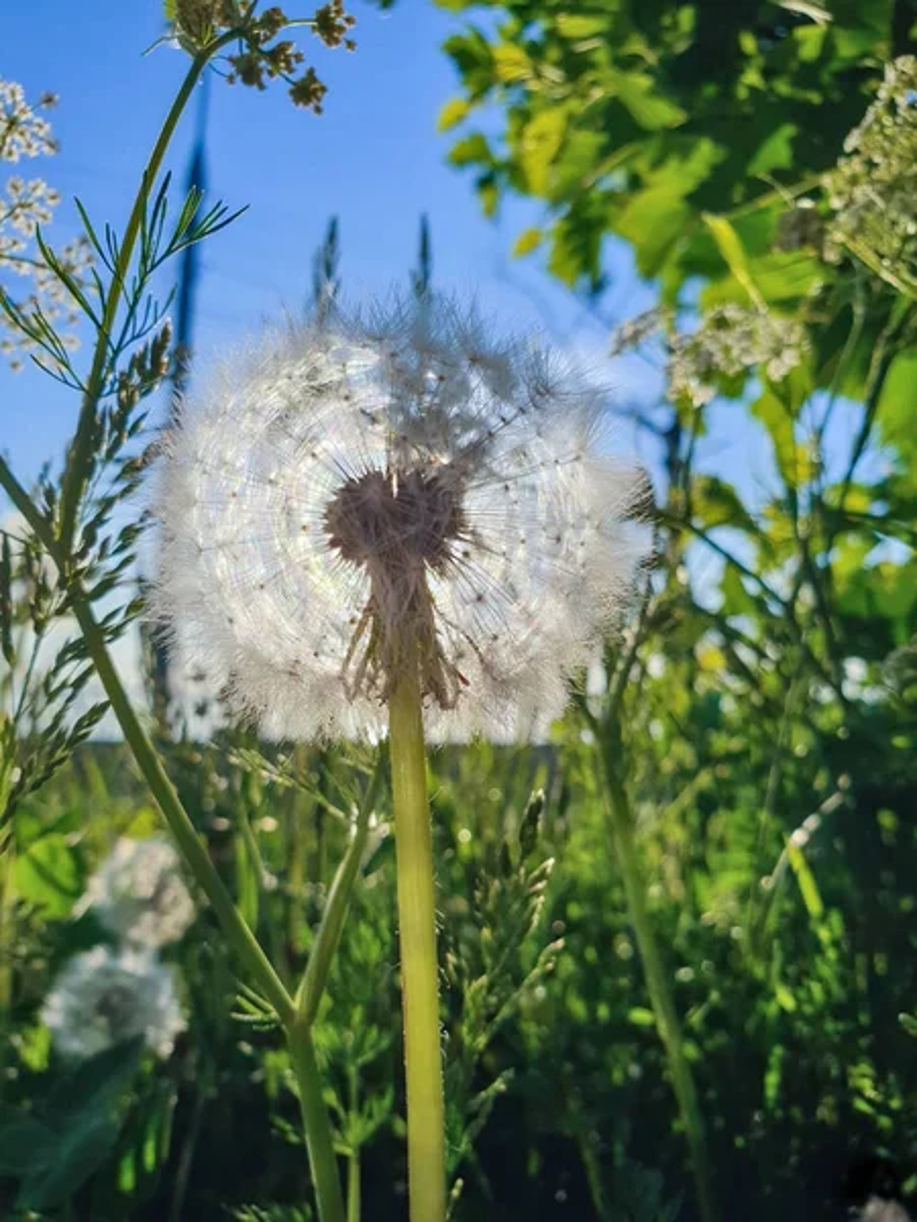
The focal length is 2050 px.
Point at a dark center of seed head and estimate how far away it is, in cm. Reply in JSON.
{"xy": [396, 520], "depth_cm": 22.1}
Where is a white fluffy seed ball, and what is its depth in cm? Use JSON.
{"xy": [394, 524], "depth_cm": 22.1}
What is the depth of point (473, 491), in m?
0.229
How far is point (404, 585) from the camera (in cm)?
21.9
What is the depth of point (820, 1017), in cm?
31.5
